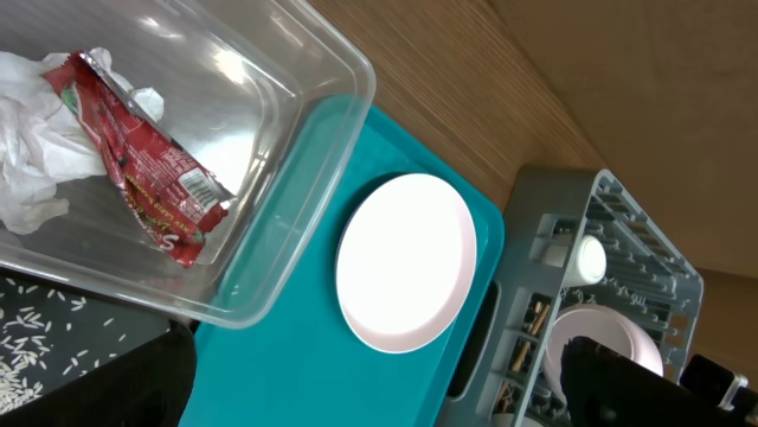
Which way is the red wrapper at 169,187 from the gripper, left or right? Left.
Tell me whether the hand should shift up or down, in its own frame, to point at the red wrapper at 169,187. Down.
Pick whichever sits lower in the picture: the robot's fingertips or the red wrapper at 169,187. The robot's fingertips.
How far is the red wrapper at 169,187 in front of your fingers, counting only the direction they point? Roughly 17.1 cm.
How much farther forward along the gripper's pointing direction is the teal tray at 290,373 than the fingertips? Roughly 18.2 cm.
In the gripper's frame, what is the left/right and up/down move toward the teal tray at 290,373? Left 8.3 cm, down 21.4 cm.
